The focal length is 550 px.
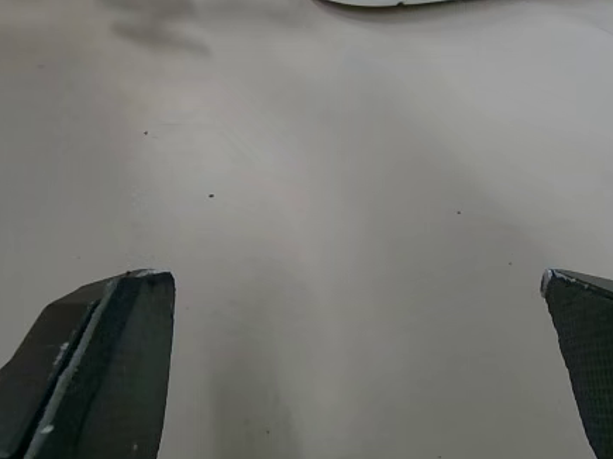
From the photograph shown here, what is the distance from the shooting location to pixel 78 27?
270 millimetres

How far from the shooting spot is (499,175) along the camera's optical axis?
7.92 inches

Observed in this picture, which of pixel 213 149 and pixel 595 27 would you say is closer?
pixel 213 149

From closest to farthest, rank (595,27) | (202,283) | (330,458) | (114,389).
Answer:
(114,389) → (330,458) → (202,283) → (595,27)

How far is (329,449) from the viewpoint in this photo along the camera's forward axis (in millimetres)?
121

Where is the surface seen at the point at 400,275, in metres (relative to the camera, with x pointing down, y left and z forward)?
(0.014, -0.028, 0.162)

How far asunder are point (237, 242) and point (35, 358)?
10.8 centimetres

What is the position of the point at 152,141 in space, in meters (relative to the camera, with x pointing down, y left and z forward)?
(-0.033, 0.058, 0.207)

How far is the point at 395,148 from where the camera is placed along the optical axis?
0.693 ft

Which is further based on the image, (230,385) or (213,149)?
(213,149)

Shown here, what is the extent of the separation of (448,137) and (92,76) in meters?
0.154

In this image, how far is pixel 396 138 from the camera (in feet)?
0.709

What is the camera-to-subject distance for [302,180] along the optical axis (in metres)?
0.195

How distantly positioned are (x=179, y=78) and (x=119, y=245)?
103mm

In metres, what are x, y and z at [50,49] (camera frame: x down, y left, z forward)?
(-0.085, 0.122, 0.258)

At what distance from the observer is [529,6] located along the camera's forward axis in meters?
0.319

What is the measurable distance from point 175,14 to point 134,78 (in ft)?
0.224

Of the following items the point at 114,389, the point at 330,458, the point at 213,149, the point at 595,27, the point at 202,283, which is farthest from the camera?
the point at 595,27

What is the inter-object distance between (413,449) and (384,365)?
0.023m

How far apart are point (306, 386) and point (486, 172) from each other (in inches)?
4.41

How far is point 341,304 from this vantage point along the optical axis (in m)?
0.153

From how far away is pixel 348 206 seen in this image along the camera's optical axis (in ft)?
0.608

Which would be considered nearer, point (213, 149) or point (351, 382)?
point (351, 382)
